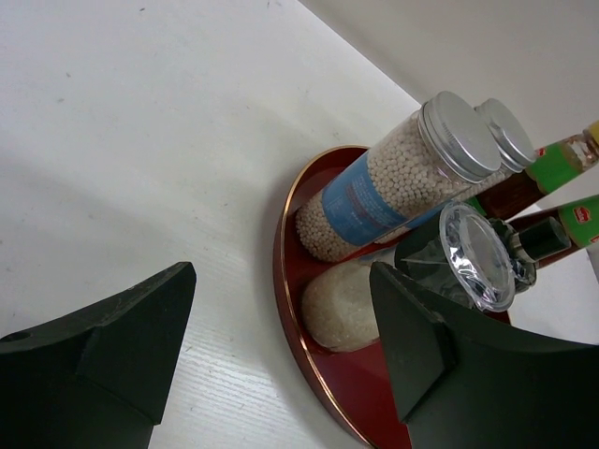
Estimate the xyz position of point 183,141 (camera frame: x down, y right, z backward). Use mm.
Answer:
(-69, -85, -285)

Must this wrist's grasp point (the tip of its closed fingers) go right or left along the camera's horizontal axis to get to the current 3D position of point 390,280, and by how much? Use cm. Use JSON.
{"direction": "right", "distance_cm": 3.7}

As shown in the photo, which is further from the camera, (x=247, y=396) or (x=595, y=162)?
(x=595, y=162)

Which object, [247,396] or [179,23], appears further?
[179,23]

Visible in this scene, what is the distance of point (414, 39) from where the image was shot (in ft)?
1.783

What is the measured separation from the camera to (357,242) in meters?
0.275

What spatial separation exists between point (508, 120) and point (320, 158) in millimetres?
152

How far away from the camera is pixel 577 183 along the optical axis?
675mm

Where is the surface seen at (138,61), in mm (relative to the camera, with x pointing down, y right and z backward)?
(-136, -125, -293)

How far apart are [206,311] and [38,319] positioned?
0.298 ft

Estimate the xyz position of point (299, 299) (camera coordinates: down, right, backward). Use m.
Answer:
(0.054, 0.005, -0.281)

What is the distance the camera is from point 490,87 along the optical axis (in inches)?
22.43

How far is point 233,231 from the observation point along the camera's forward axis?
0.276 meters

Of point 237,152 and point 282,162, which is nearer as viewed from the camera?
point 237,152

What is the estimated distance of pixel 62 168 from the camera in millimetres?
223

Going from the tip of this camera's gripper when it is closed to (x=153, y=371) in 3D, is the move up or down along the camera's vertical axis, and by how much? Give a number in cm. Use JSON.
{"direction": "down", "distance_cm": 2.6}

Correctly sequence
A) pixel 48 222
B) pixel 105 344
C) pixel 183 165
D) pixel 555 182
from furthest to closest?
pixel 555 182 → pixel 183 165 → pixel 48 222 → pixel 105 344

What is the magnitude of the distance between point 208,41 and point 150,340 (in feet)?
1.085

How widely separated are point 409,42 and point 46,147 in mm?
519

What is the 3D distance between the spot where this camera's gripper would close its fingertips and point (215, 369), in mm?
111

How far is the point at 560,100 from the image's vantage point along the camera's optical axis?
561 millimetres

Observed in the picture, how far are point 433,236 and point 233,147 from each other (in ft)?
0.626

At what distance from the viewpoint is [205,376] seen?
8.64 inches

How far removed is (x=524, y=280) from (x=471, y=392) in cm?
24.0

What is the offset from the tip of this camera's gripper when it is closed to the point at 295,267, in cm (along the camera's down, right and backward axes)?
(1.3, 0.7, -14.3)

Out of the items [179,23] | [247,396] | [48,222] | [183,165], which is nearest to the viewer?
[48,222]

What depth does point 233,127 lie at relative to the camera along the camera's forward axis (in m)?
0.322
